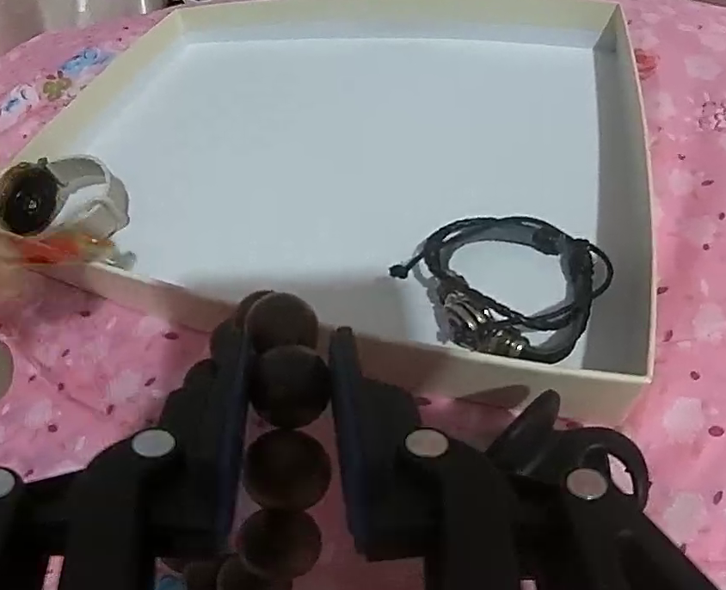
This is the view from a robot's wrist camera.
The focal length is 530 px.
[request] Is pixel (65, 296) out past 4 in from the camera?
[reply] Yes.
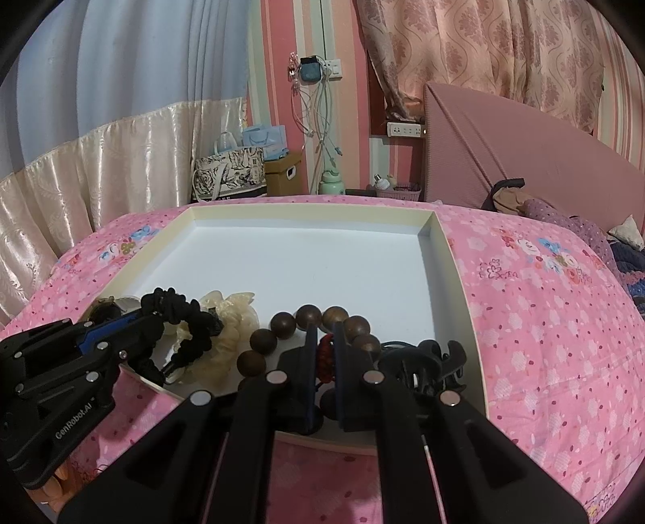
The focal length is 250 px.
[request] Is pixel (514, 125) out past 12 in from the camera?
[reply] Yes.
